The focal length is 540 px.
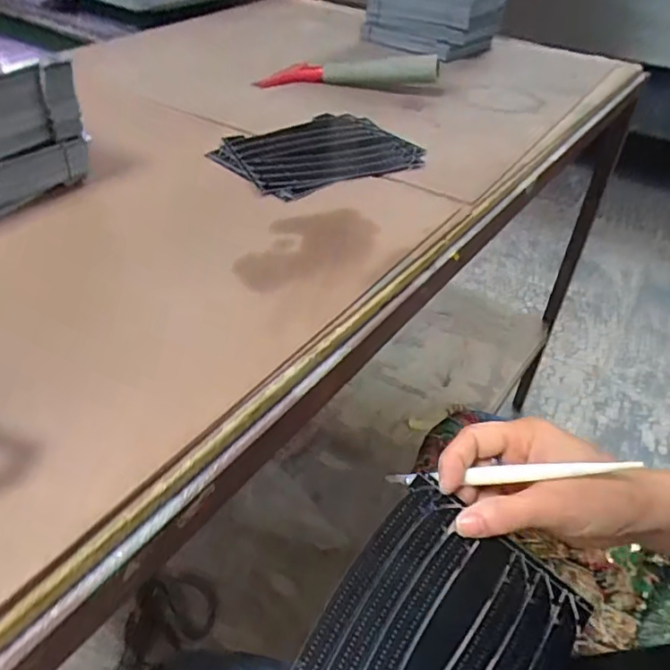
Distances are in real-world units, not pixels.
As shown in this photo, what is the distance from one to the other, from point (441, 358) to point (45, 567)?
2.856ft

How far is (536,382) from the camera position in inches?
50.33

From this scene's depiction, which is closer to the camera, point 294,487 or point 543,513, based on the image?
point 543,513

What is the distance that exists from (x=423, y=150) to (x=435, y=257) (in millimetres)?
169

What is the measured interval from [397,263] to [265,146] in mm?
218

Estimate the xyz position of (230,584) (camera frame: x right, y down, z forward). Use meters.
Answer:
(-0.138, 0.331, 0.714)

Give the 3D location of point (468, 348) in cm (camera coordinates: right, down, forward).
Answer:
(25.5, 2.7, 103.3)

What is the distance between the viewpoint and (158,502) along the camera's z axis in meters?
0.25

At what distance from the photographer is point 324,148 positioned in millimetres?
530

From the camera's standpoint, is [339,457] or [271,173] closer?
[271,173]

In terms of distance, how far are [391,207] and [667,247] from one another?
151.9 centimetres

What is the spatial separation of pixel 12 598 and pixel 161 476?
0.234 ft

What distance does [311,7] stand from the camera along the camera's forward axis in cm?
82.6

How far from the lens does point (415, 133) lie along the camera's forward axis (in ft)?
1.83

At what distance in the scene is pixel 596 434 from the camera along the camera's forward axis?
47.29 inches

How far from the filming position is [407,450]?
0.89m

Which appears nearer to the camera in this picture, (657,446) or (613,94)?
(613,94)

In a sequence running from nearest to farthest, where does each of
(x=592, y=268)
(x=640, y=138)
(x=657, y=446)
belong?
(x=657, y=446) < (x=640, y=138) < (x=592, y=268)

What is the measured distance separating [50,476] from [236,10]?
75.5 cm

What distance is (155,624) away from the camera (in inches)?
26.21

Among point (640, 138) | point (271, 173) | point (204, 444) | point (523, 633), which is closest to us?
point (204, 444)

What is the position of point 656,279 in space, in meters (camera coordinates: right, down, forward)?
(0.931, -0.162, 1.560)

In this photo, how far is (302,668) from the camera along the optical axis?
0.28 meters
